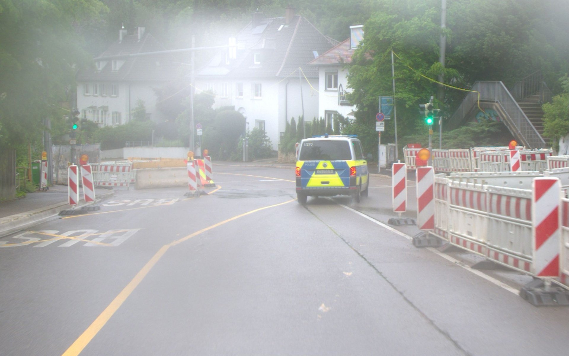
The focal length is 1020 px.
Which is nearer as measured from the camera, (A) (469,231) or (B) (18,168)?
(A) (469,231)

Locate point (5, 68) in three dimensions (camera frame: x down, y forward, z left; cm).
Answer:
(-305, 2946, 803)

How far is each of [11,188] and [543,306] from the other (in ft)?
78.2

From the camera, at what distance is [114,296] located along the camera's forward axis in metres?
11.1

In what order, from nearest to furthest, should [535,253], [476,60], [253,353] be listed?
1. [253,353]
2. [535,253]
3. [476,60]

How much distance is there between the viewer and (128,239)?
1811 cm

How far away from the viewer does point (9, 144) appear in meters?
32.9

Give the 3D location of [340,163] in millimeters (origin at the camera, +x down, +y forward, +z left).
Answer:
(-310, 28602, -1624)

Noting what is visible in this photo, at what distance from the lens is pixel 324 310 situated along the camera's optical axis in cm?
1015

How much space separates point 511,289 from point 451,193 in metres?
5.12

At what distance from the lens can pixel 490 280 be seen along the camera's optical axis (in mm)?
12294

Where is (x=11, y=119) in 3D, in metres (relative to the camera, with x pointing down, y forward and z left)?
(-1.54, 28.62, 7.65)

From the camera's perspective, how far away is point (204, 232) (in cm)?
1957

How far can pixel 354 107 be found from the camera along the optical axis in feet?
217

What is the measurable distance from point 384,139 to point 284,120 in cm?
1928

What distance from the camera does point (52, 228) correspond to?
21338mm

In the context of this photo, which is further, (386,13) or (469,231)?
(386,13)

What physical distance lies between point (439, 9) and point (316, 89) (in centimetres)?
2758

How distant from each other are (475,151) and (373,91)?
12362 millimetres

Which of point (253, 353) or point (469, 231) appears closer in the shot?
point (253, 353)

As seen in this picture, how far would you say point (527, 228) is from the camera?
483 inches

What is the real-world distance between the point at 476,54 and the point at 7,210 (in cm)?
3135

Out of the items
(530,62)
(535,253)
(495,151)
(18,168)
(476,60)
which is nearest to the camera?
(535,253)
